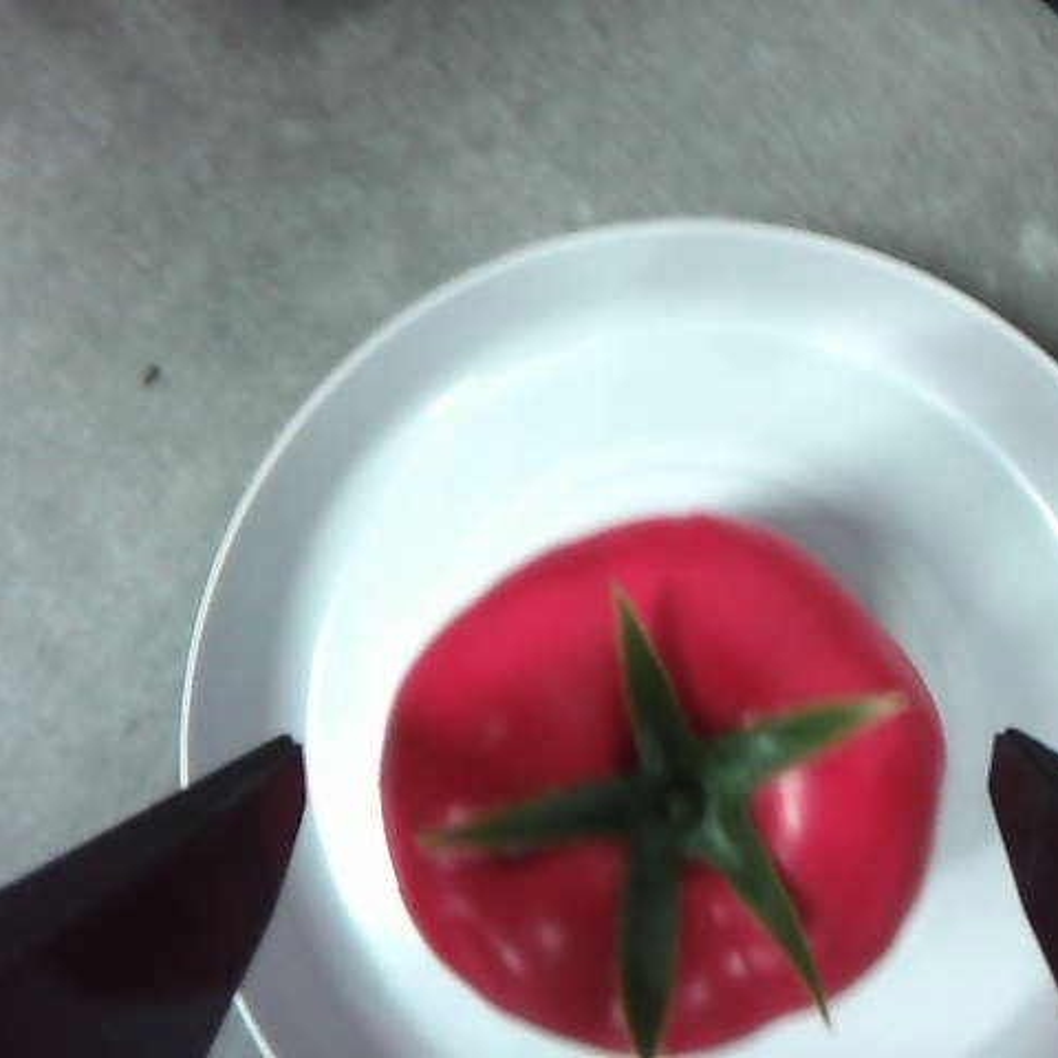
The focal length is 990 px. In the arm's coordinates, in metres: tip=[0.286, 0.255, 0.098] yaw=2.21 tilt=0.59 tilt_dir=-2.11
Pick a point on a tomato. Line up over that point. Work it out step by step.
Tomato: at (664, 871)
Spot straight below the gripper: (660, 763)
Error right in the image ≈ 0.000 m
Error up in the image ≈ -0.013 m
Image right, in the arm's axes = (cos(yaw), sin(yaw)) = (cos(2.21), sin(2.21)) = (-0.597, 0.803)
Image up, in the arm's axes = (-sin(yaw), cos(yaw)) = (-0.803, -0.597)
Move = error right * image right + error up * image up = 0.000 * (-0.597, 0.803) + (-0.013) * (-0.803, -0.597) = (0.010, 0.008) m
New position = tip + move = (0.286, 0.255) + (0.010, 0.008) = (0.296, 0.263) m
Distance to move = sqrt(0.010^2 + 0.008^2) = 0.013 m
Lined up before the move (within 0.02 m)? 0.013 < 0.02, so yes
